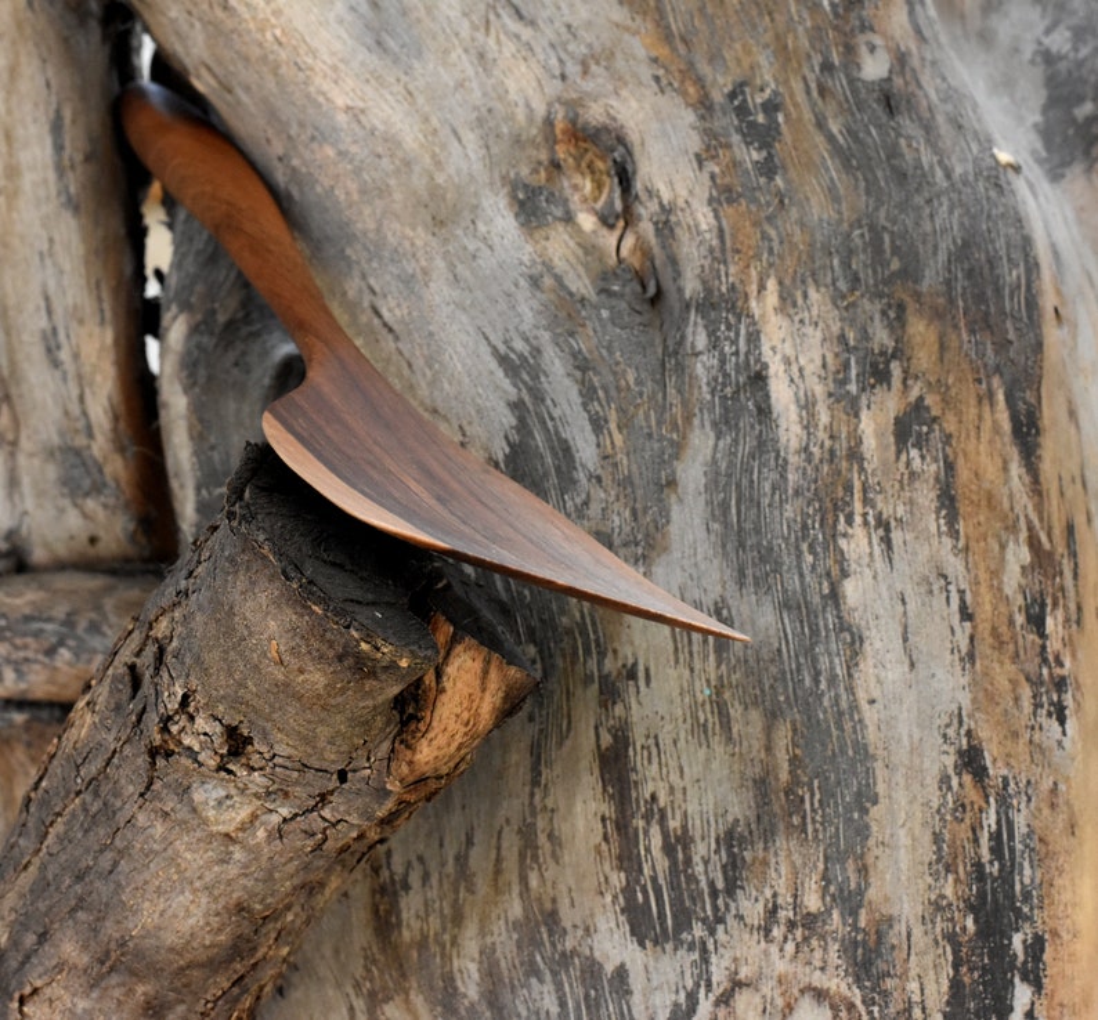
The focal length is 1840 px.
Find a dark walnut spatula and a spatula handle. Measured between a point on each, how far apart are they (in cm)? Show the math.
Dark walnut spatula: pixel (364, 405), depth ≈ 59.4 cm
Spatula handle: pixel (230, 208), depth ≈ 68.9 cm
Gap in the image plane ≈ 9.9 cm
Depth gap = 68.9 − 59.4 = 9.5 cm
Straight-line distance = √(gap in the image plane² + depth gap²) = √(9.9² + 9.5²) = 13.7 cm
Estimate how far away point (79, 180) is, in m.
0.76
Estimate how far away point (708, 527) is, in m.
0.63
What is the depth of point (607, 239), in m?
0.65
